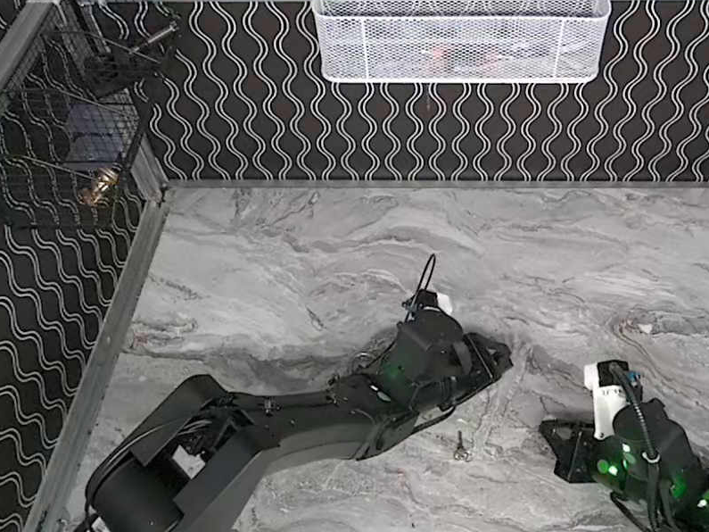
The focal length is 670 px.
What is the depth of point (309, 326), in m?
1.041
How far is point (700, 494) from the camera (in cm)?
67.3
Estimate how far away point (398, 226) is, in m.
1.173
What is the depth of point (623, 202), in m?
1.207
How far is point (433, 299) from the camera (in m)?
0.860
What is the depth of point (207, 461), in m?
0.521
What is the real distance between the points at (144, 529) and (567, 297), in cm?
75.2
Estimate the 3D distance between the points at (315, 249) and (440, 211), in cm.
23.0
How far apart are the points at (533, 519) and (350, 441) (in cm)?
36.7
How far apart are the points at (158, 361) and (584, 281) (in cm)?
68.1
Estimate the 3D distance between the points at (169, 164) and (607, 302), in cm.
82.9
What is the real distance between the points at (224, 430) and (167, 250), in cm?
70.4
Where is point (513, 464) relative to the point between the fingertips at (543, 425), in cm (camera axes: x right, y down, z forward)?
-3.5, 6.3, 3.7
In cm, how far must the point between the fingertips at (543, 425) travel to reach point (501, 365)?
10.1
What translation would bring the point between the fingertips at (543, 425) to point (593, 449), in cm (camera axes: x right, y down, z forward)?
4.2, 0.3, -9.9
